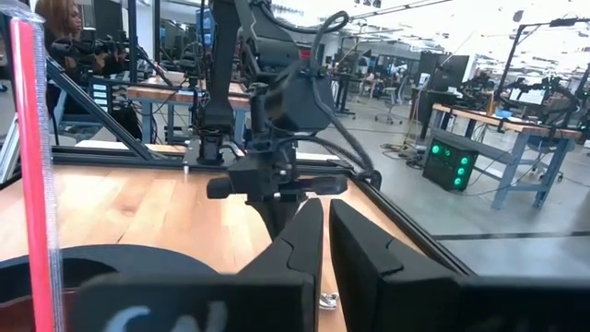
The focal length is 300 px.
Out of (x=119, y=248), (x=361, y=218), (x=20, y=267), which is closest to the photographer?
(x=361, y=218)

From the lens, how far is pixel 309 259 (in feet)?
0.21

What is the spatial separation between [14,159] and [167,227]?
0.35m

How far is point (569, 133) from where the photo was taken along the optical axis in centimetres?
285.7

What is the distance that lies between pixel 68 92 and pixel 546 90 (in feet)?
12.75

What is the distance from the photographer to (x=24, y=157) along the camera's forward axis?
0.10 metres

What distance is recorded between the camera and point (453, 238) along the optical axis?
2.38 metres

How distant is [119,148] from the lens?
742mm

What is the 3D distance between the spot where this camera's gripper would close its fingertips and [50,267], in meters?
0.11

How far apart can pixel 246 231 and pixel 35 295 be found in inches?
15.73

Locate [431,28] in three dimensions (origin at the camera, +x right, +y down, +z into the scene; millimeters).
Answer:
(2162, -2148, 4651)

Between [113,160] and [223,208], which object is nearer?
[223,208]

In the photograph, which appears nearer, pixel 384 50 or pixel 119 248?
pixel 119 248

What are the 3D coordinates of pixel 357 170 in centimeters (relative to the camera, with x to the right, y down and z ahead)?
(18.0, 1.7, 86.2)

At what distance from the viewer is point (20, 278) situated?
0.31m

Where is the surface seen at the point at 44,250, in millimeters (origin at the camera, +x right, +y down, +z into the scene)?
(-93, 32, 110)

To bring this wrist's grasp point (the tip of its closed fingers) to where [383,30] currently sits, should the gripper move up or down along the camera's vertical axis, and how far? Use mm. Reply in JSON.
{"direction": "up", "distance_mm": 2214}

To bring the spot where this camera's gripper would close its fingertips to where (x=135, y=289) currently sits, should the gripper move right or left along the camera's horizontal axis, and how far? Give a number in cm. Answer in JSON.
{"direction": "left", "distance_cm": 2.8}

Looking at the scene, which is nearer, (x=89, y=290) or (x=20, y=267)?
(x=89, y=290)

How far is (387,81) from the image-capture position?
5197mm

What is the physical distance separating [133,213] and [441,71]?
4.23 metres

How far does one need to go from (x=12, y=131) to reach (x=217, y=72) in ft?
1.36

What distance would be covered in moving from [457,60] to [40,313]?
4.48m

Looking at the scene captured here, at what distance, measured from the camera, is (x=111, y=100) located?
202.8 cm

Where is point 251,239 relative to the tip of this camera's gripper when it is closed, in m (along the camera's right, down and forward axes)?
(-0.082, 0.104, 0.378)

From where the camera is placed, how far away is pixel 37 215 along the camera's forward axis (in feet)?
0.35

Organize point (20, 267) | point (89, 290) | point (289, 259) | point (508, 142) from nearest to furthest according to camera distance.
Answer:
point (89, 290) → point (289, 259) → point (20, 267) → point (508, 142)
